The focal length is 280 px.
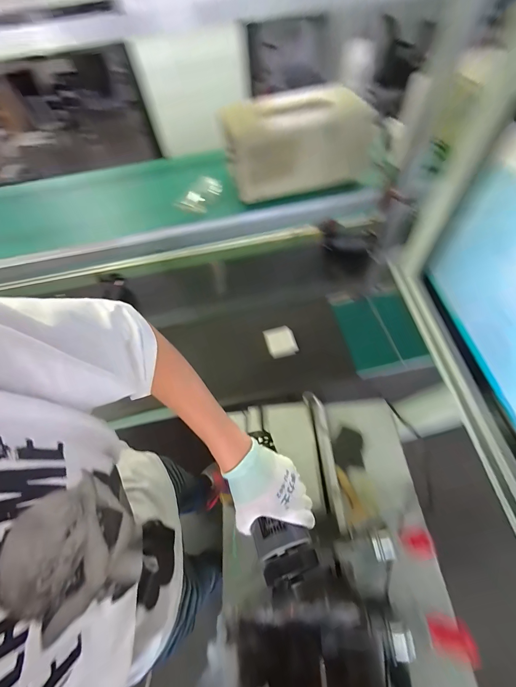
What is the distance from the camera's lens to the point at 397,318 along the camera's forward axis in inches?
35.72

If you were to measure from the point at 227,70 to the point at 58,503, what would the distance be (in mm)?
1697

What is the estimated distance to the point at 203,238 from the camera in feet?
2.563

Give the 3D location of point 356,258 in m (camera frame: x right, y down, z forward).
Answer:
(0.394, -0.339, 1.123)

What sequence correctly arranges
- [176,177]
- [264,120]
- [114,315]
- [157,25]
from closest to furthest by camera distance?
[114,315] < [157,25] < [264,120] < [176,177]

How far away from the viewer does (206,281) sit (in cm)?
132.1

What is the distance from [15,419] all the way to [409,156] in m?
0.908

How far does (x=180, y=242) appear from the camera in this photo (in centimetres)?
78.2

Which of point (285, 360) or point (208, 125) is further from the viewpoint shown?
point (208, 125)

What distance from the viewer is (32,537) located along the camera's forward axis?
8.92 inches

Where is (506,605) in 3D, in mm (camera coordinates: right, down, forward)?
(1093, 1156, 1238)

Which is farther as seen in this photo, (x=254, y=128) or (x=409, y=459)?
(x=409, y=459)

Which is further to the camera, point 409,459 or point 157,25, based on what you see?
point 409,459

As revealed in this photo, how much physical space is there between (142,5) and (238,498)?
73.7 cm

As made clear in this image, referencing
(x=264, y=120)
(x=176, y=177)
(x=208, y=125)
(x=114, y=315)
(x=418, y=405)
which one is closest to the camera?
(x=114, y=315)

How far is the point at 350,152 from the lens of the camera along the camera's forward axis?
73.4cm

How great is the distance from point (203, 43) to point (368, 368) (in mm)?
1386

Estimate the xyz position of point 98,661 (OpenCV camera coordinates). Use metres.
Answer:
(-0.176, 0.353, 0.311)

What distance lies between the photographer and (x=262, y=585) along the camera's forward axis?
0.550 metres

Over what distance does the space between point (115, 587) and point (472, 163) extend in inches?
27.75

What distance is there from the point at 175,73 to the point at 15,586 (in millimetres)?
1705

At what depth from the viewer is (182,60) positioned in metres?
1.165

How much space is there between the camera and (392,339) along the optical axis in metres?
0.911
